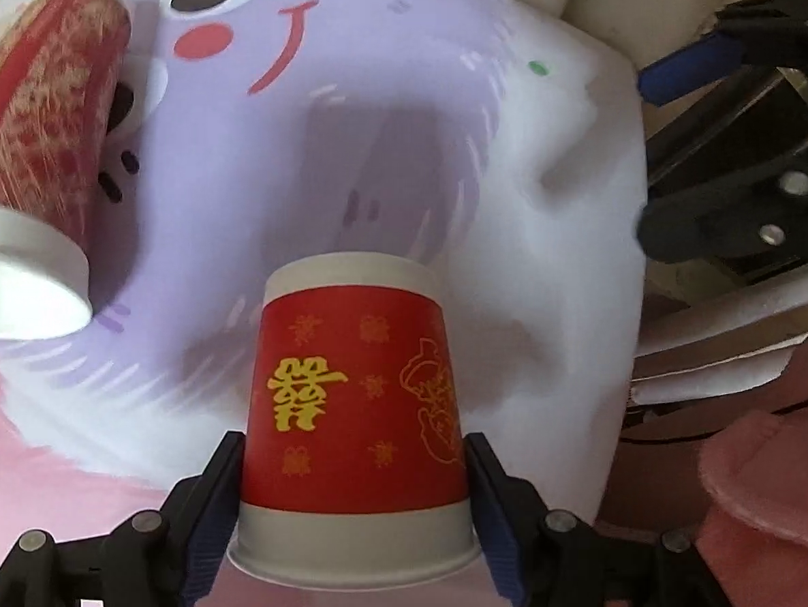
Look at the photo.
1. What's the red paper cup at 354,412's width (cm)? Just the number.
5.3
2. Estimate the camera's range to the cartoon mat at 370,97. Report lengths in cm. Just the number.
18.3
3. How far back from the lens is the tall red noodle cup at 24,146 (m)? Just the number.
0.091
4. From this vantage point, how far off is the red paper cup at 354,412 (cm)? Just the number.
9.0
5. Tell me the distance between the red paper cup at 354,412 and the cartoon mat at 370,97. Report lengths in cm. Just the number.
16.0
